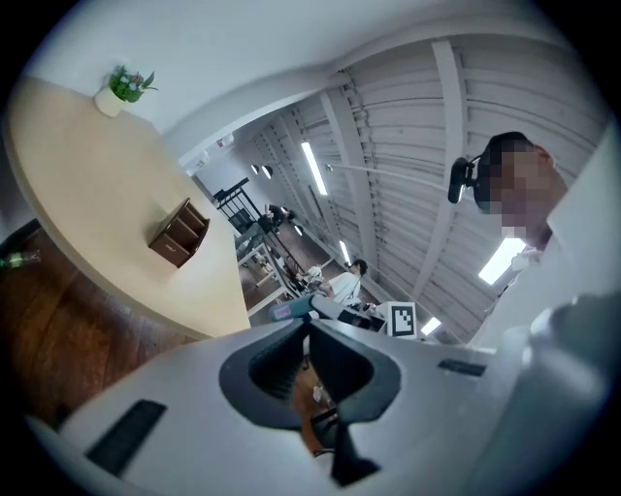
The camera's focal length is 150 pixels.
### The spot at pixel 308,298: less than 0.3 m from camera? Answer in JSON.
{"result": true}

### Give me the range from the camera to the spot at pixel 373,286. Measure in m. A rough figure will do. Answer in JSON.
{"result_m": 4.3}

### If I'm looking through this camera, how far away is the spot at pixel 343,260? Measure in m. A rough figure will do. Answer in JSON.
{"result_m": 4.3}

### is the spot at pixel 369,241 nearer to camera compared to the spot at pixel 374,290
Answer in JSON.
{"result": true}

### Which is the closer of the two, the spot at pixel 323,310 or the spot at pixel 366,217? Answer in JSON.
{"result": "spot at pixel 323,310"}

